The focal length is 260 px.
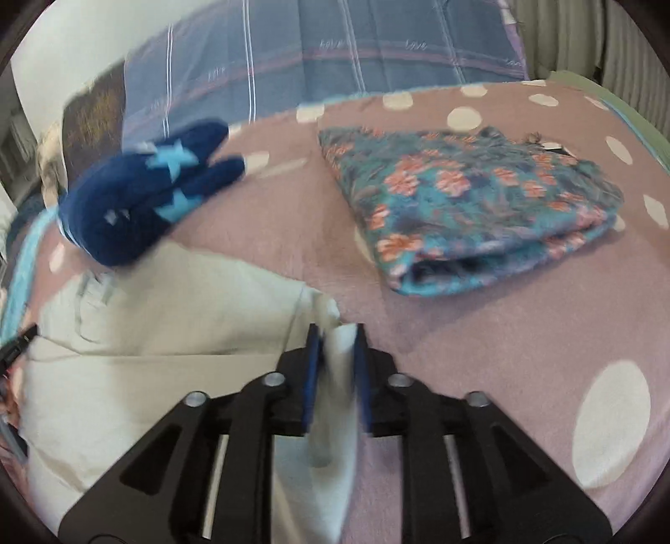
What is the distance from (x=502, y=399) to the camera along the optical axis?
9.0cm

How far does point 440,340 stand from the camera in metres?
0.12

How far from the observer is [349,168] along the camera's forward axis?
0.18m

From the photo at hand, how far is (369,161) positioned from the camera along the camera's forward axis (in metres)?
0.17

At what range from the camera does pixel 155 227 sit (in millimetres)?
196

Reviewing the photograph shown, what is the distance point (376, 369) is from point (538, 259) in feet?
0.38

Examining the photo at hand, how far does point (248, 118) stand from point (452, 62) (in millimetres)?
638

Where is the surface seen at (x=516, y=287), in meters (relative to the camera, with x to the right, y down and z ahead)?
(0.101, 0.012, 0.118)

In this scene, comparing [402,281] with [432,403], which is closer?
[432,403]

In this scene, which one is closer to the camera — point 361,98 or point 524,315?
point 524,315

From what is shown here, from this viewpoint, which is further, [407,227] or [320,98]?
[320,98]

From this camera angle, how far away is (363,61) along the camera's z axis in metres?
0.55

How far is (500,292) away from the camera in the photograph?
0.12m

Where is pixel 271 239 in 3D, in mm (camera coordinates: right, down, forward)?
(-46, -19, 177)

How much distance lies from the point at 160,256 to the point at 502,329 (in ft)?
0.84

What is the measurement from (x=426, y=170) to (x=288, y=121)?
459 millimetres

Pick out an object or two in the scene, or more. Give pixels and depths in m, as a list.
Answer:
- cream garment (167, 327): 0.135 m

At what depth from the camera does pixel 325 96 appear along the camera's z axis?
22.95 inches
